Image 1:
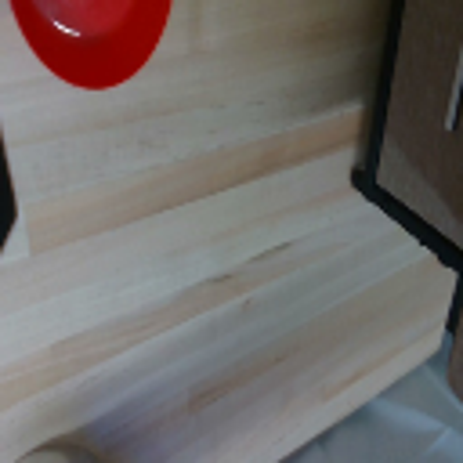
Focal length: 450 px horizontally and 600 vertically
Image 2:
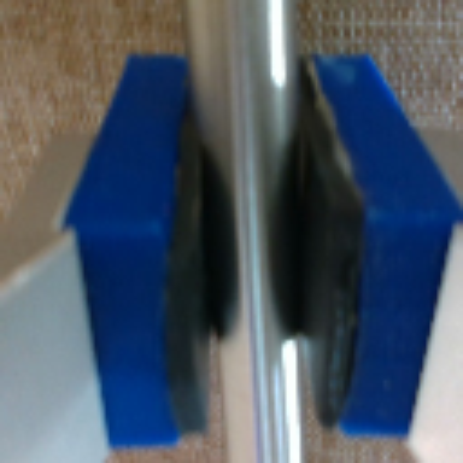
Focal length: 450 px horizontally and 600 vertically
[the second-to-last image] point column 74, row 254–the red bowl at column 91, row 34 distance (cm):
14.0
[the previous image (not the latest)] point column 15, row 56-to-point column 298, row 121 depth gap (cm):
15.4
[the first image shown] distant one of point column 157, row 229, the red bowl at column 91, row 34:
point column 157, row 229
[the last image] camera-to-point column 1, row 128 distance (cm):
29.8
